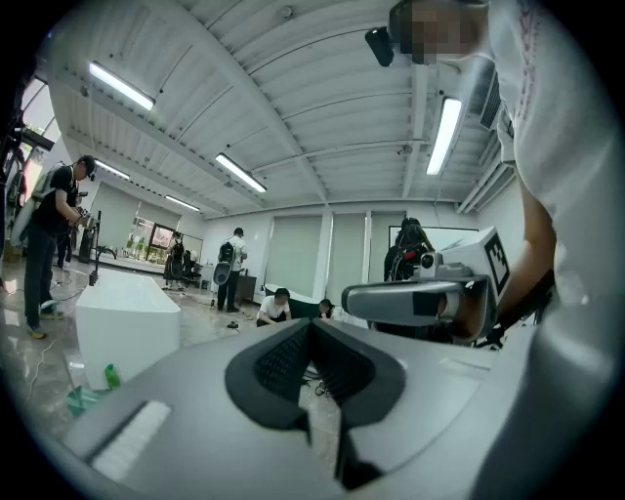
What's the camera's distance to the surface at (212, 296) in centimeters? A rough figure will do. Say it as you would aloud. Three hundred fifty-one centimetres
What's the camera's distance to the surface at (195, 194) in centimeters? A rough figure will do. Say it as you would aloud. Three hundred sixty-seven centimetres
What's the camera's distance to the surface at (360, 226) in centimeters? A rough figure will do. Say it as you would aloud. Three hundred thirteen centimetres
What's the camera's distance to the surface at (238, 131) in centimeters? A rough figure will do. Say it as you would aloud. One hundred seventy-two centimetres
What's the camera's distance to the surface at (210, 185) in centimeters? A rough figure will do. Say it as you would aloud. Three hundred twenty-two centimetres
